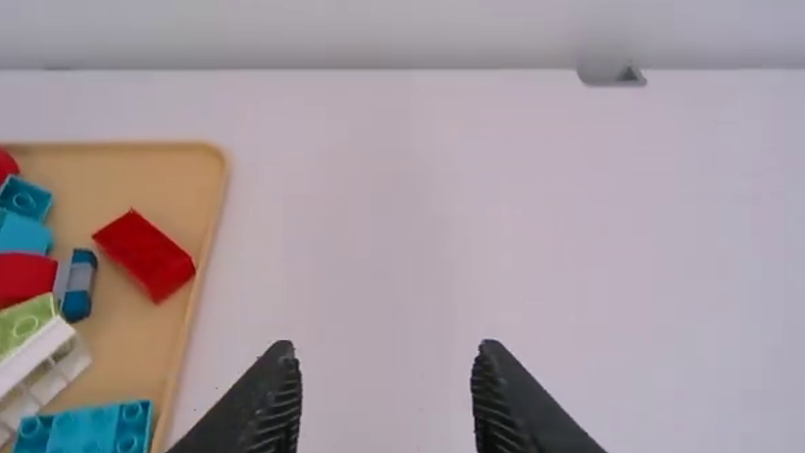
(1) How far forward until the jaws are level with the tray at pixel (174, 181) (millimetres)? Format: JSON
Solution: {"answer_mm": 297}
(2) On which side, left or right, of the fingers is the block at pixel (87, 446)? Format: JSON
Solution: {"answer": "left"}
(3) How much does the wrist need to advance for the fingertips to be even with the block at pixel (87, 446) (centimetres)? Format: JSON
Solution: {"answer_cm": 9.9}
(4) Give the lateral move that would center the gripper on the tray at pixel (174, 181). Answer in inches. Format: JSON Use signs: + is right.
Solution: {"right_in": -6.3}
